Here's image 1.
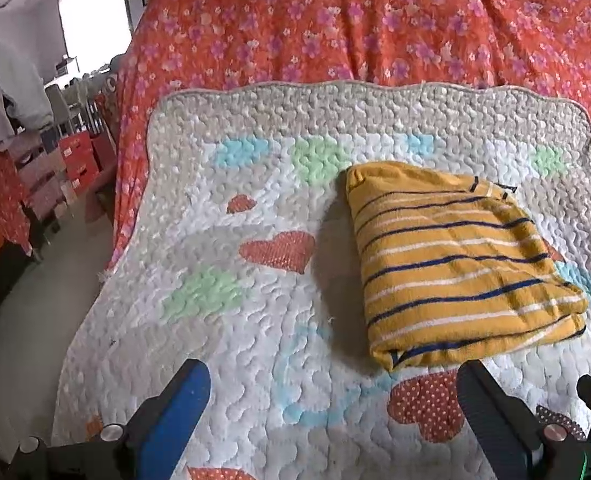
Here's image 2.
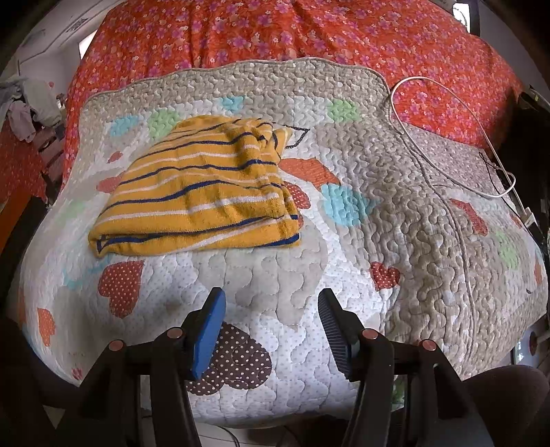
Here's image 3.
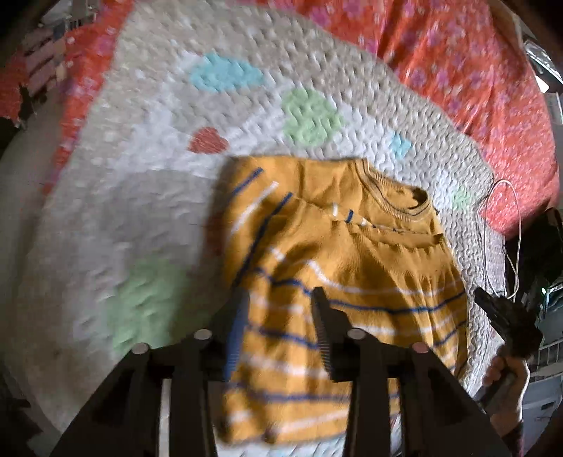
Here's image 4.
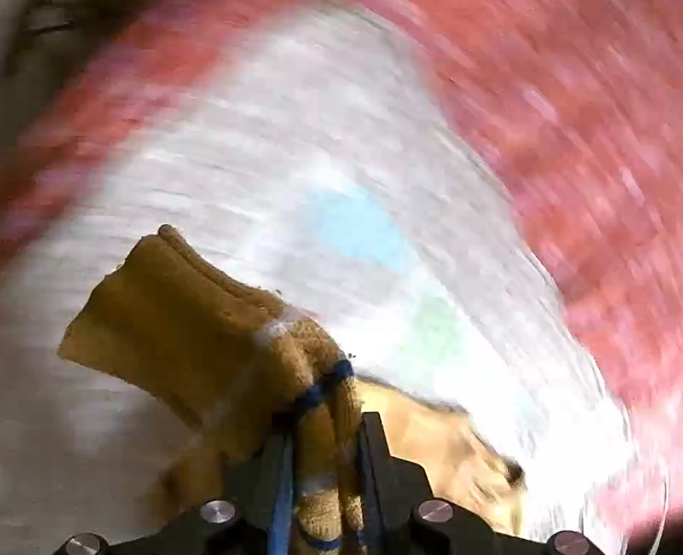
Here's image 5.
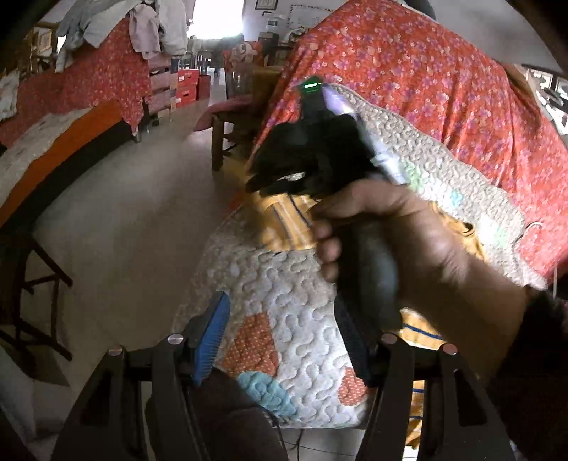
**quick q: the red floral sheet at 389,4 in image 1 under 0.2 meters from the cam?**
No

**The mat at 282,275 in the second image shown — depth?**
0.178 meters

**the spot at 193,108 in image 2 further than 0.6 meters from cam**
No

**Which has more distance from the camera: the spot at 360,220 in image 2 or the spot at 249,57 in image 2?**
The spot at 249,57 in image 2

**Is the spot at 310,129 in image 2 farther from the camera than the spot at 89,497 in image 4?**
Yes

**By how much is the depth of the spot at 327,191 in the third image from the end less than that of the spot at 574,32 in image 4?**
0.062 meters

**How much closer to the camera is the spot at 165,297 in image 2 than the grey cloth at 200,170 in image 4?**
0.141 meters

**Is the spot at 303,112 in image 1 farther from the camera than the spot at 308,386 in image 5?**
Yes

